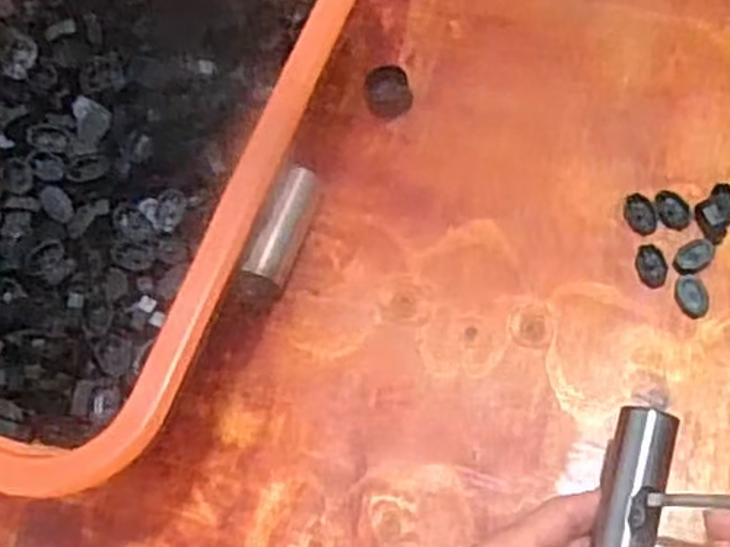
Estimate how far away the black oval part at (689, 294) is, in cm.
45.8
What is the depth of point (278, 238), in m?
0.47
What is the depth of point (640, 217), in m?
0.47
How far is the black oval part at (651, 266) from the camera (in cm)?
46.6
